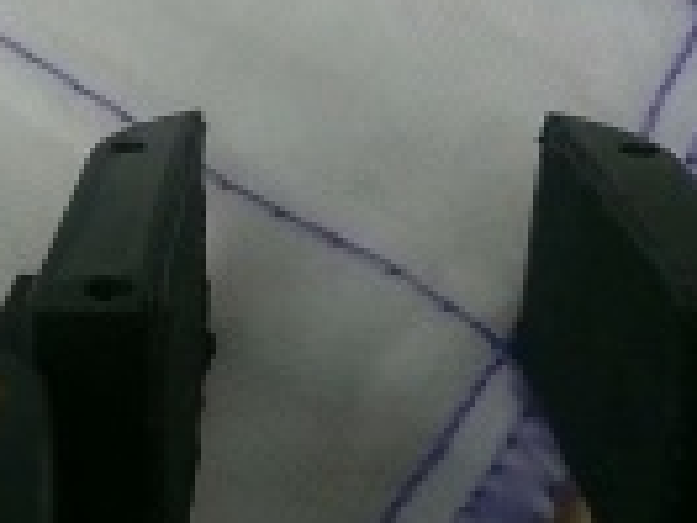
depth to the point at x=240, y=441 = 4in
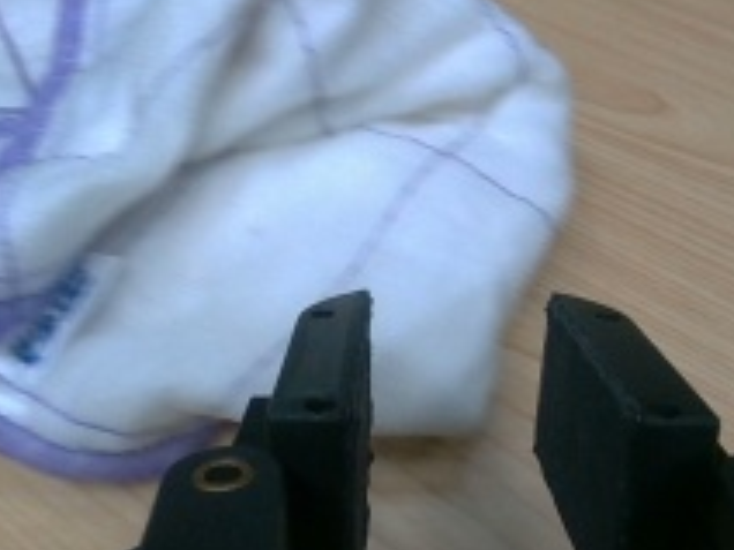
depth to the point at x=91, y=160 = 6in
